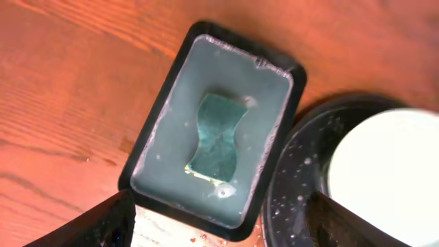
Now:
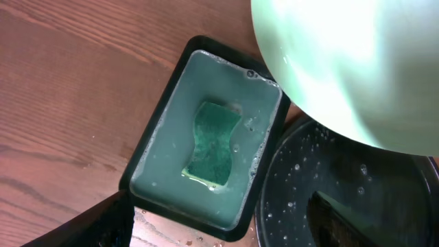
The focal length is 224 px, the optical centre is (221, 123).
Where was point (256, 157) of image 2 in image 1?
[264, 152]
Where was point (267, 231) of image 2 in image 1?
[273, 229]
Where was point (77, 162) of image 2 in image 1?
[76, 156]
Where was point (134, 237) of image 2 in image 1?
[136, 234]
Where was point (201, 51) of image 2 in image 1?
[205, 37]
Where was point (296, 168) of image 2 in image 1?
[307, 162]
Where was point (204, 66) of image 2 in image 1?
[208, 54]
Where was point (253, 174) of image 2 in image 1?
[260, 170]
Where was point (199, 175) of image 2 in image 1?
[203, 172]
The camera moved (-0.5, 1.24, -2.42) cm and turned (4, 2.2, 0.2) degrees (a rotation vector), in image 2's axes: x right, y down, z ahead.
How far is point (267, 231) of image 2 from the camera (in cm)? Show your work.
Same point in image 1: (273, 229)
Lens distortion: small
Corrected for the turn = (273, 229) rotated by (-4, -2.2, -0.2) degrees = (266, 248)
Shift in y = 248 − 231 = 17 px
Pixels from centre = 248 − 123 = 125 px
Depth = (focal length × move down − pixels from centre × move ahead) / shift = (224 × 1.24 − 125 × (-2.42)) / 17 = (277.76 − (-302.5)) / 17 = 580.26 / 17 = 34.1 cm
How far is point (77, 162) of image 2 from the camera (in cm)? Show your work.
Same point in image 1: (76, 156)
Lens distortion: small
Corrected for the turn = (76, 156) rotated by (-4, -2.2, -0.2) degrees = (62, 174)
Shift in x = 62 − 77 = -15 px
Pixels from centre = 62 − 221 = -159 px
Depth = (focal length × move right − pixels from centre × move ahead) / shift = (224 × (-0.5) − (-159) × (-2.42)) / (-15) = (-112 − 384.78) / (-15) = -496.78 / (-15) = 33.1 cm
